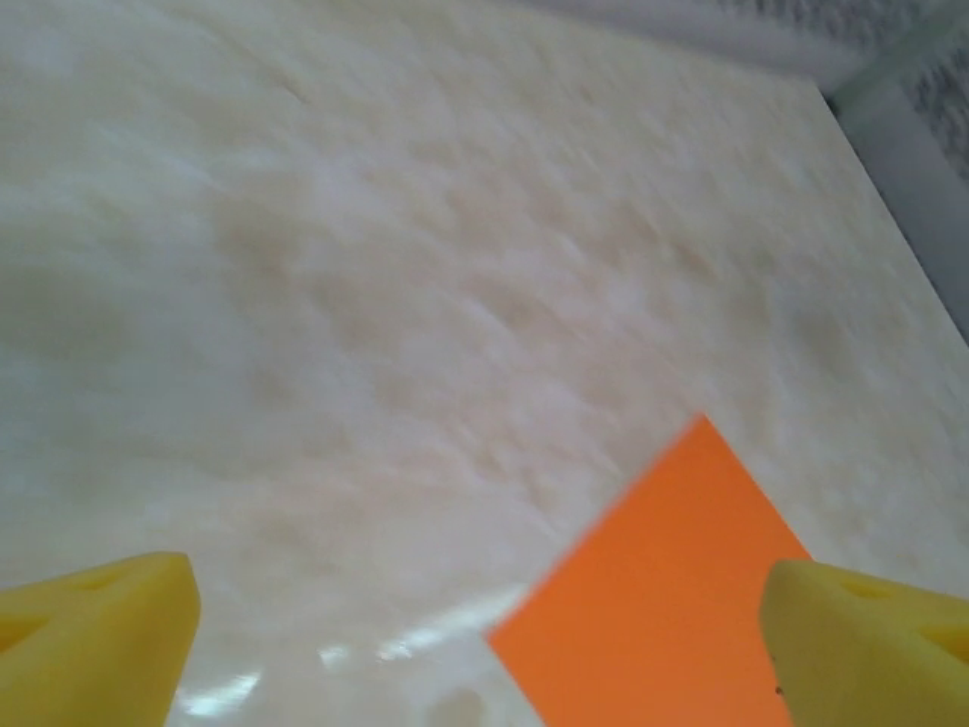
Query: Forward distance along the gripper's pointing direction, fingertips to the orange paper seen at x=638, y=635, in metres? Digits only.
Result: 0.121
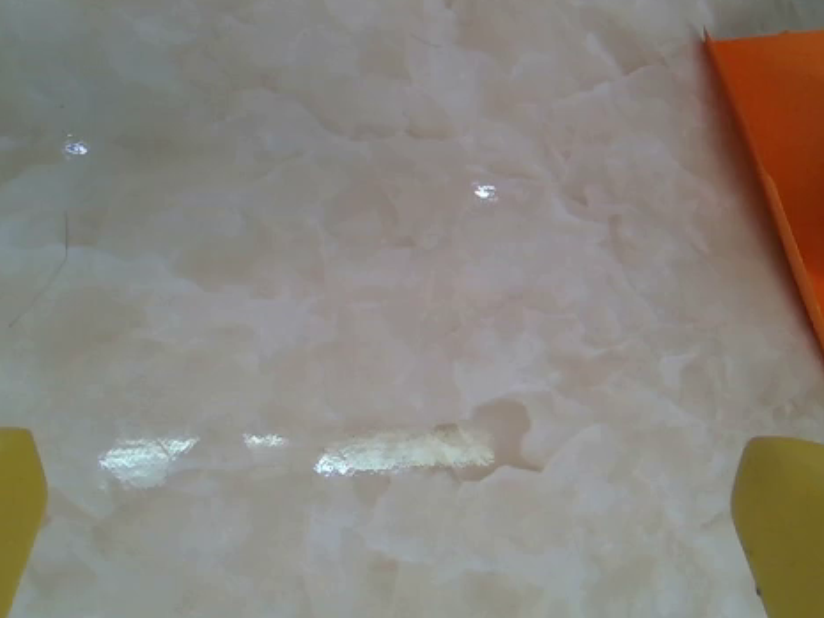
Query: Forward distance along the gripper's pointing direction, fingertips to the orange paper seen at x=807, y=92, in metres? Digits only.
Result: 0.264
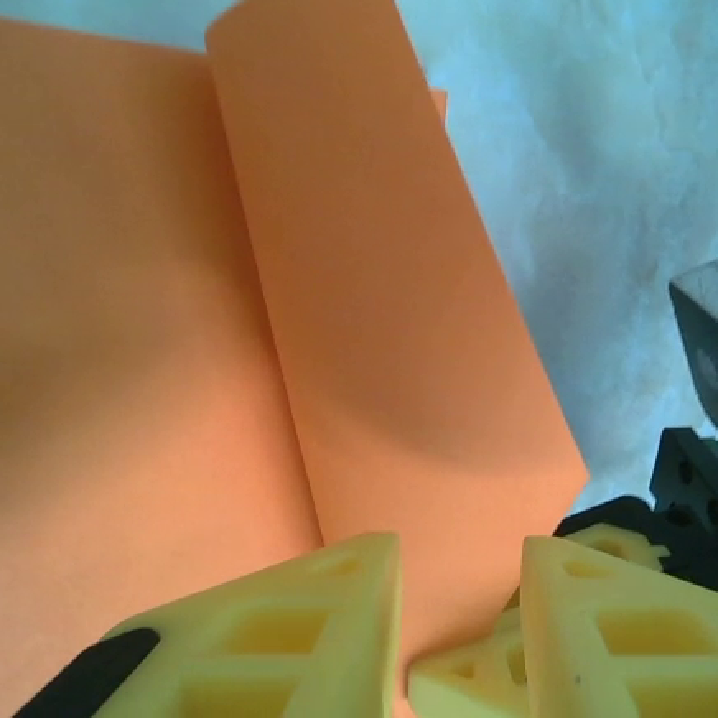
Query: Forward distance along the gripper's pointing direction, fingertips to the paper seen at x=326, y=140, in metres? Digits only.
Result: 0.022
